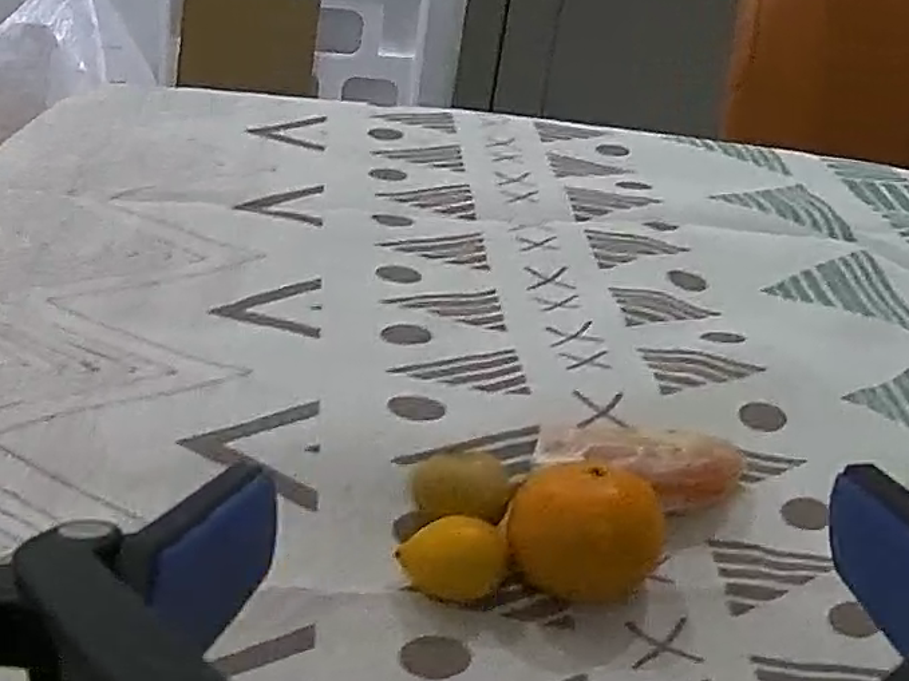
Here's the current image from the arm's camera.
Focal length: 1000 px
Is the small orange at pixel (585, 529) more than 0.072 m wide?
Answer:
No
Going from the small orange at pixel (585, 529) to the yellow-green fruit at pixel (474, 486), what are the camera-frame left/right, up/down and forward/back distances? (in meters)
Answer:
0.030 m left, then 0.007 m up, then 0.017 m forward
